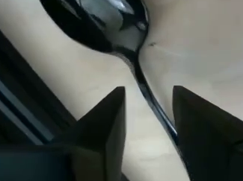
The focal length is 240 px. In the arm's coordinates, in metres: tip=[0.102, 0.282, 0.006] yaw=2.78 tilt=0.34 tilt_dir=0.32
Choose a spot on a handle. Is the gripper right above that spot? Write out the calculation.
Handle: at (147, 94)
Spot straight below the gripper: (154, 77)
Error right in the image ≈ -0.003 m
Error up in the image ≈ -0.010 m
Image right, in the arm's axes = (cos(yaw), sin(yaw)) = (cos(2.78), sin(2.78)) = (-0.935, 0.354)
Image up, in the arm's axes = (-sin(yaw), cos(yaw)) = (-0.354, -0.935)
Move = error right * image right + error up * image up = -0.003 * (-0.935, 0.354) + (-0.010) * (-0.354, -0.935) = (0.006, 0.008) m
Goal = tip + move = (0.102, 0.282) + (0.006, 0.008) = (0.108, 0.290) m
Length of the move = sqrt(0.006^2 + 0.008^2) = 0.010 m
Lined up (within 0.02 m)? 0.010 < 0.02, so yes
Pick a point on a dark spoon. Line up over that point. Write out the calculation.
Dark spoon: at (90, 1)
Spot straight below the gripper: (154, 77)
Error right in the image ≈ -0.025 m
Error up in the image ≈ 0.043 m
Image right, in the arm's axes = (cos(yaw), sin(yaw)) = (cos(2.78), sin(2.78)) = (-0.935, 0.354)
Image up, in the arm's axes = (-sin(yaw), cos(yaw)) = (-0.354, -0.935)
Move = error right * image right + error up * image up = -0.025 * (-0.935, 0.354) + 0.043 * (-0.354, -0.935) = (0.008, -0.049) m
Goal = tip + move = (0.102, 0.282) + (0.008, -0.049) = (0.110, 0.233) m
Length of the move = sqrt(0.008^2 + (-0.049)^2) = 0.050 m
Lined up before moving (within 0.02 m)? 0.050 >= 0.02, so no
